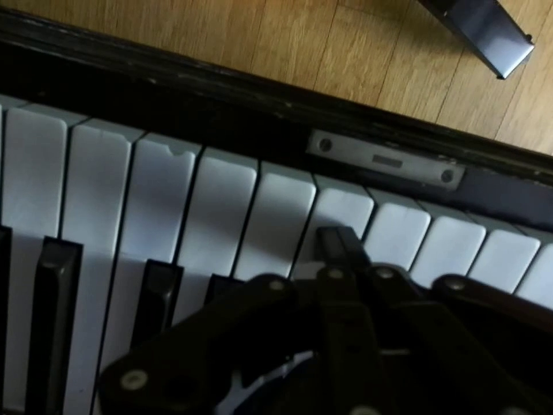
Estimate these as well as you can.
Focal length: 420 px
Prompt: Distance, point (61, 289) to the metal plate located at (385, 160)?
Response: 14.2cm

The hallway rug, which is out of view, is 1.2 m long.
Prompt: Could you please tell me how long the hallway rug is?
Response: 1.2 m

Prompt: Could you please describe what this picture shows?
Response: A black robotic gripper is positioned over the black and white keys of a piano-style keyboard, with a wooden surface visible beyond its dark frame.

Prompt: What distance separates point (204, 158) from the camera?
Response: 15.7cm

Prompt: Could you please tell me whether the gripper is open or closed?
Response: The gripper appears to be closed.

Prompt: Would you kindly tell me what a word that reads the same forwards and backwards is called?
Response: It is called a palindrome.

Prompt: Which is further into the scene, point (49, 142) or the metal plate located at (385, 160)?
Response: The metal plate located at (385, 160)

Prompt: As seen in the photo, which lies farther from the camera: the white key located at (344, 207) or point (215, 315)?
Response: The white key located at (344, 207)

